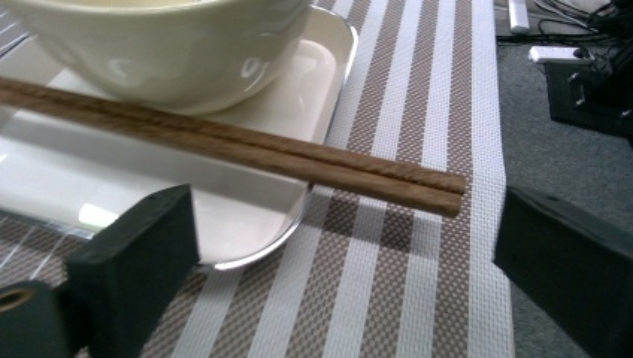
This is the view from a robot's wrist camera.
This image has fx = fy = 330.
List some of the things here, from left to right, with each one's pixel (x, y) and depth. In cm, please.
- white rectangular tray: [51, 169], 13.2 cm
- cream ceramic bowl: [190, 57], 10.0 cm
- striped placemat: [360, 276], 11.4 cm
- brown wooden chopstick: [411, 185], 10.4 cm
- white power strip: [538, 54], 118.5 cm

